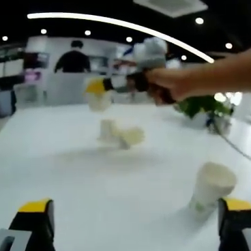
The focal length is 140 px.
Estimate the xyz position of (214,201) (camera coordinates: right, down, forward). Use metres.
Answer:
(0.143, 0.119, 0.178)

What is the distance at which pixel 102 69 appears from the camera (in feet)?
16.674

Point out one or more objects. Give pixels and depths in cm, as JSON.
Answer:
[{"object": "cup", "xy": [99, 101], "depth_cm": 34.2}, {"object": "white table", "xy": [103, 197], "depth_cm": 25.9}]

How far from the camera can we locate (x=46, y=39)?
12.676 feet

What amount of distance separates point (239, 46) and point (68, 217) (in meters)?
5.430

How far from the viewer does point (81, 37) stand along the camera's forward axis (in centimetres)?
436.9

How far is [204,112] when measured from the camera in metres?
0.793

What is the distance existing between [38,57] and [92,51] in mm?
2811

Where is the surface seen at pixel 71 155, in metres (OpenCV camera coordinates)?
(-0.157, 0.084, 0.397)

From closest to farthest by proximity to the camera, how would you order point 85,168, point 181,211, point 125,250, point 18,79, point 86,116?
point 125,250, point 181,211, point 85,168, point 86,116, point 18,79

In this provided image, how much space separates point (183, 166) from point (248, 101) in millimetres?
5706

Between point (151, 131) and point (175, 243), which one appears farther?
point (151, 131)

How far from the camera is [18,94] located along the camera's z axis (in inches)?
59.92

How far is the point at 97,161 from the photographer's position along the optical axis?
0.381 metres

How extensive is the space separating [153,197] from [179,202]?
0.191 feet

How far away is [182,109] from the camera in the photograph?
2.785ft

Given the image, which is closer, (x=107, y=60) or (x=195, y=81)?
(x=195, y=81)

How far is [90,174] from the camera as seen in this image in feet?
1.060
